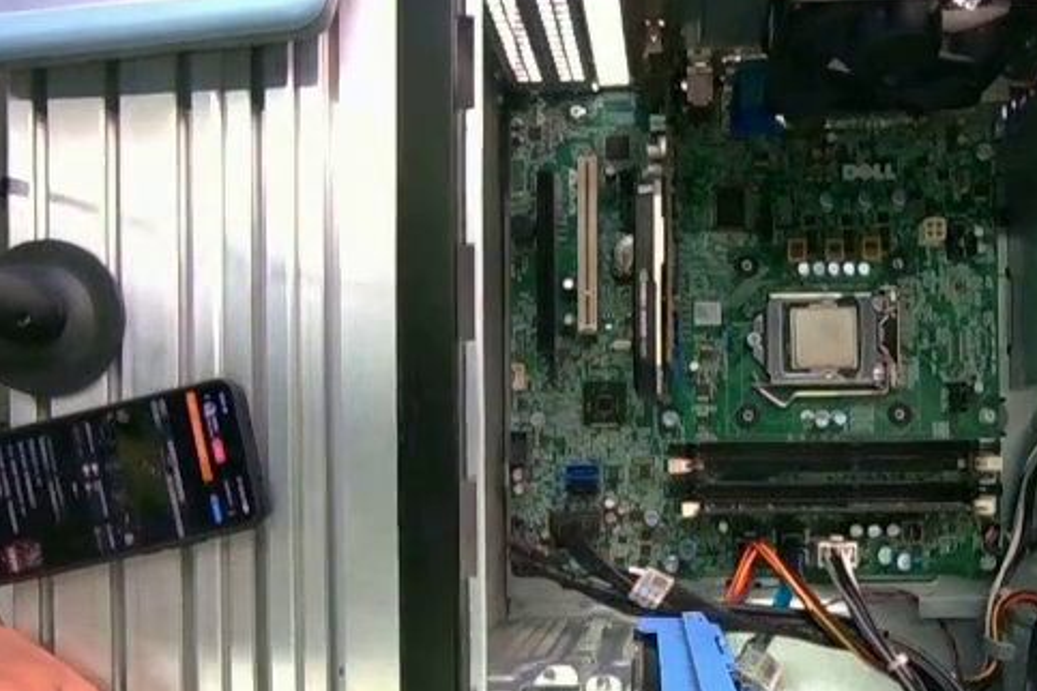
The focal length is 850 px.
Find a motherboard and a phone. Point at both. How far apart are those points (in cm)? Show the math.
Motherboard: at (756, 305), depth ≈ 42.0 cm
Phone: at (149, 473), depth ≈ 43.5 cm
Difference in the image plane ≈ 32.2 cm
Depth difference = 43.5 - 42.0 = 1.5 cm
Straight-line distance = √(difference in the image plane² + depth difference²) = √(32.2² + 1.5²) = 32.2 cm
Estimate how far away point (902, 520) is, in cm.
41.5
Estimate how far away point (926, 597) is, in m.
0.424
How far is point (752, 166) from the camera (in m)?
0.421
